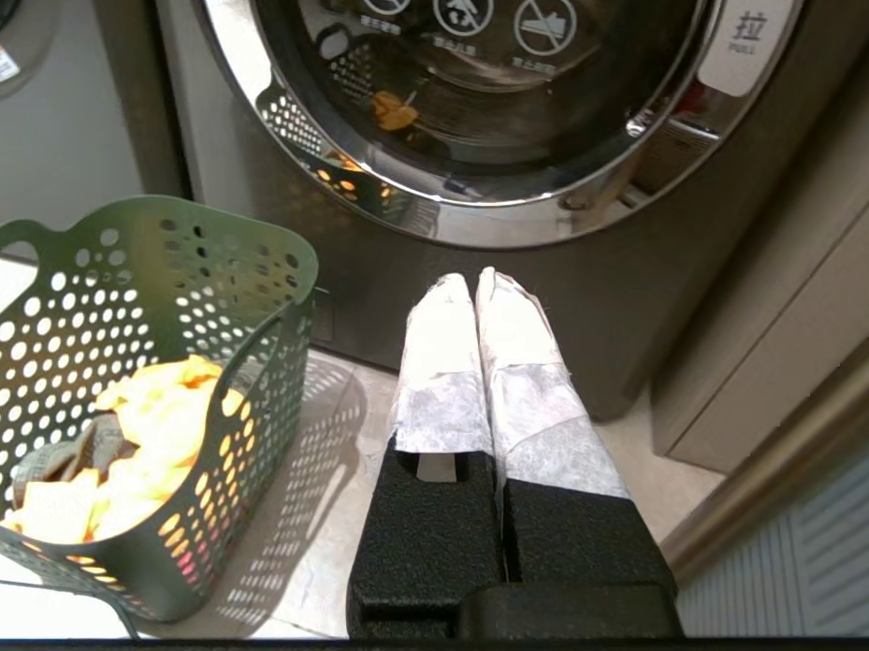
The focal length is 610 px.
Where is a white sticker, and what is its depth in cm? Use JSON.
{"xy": [731, 67], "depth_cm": 49.7}
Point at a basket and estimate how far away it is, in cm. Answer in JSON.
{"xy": [173, 280], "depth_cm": 75.5}
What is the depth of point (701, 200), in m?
0.598
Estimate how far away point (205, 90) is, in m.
0.677
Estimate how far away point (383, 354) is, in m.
0.888
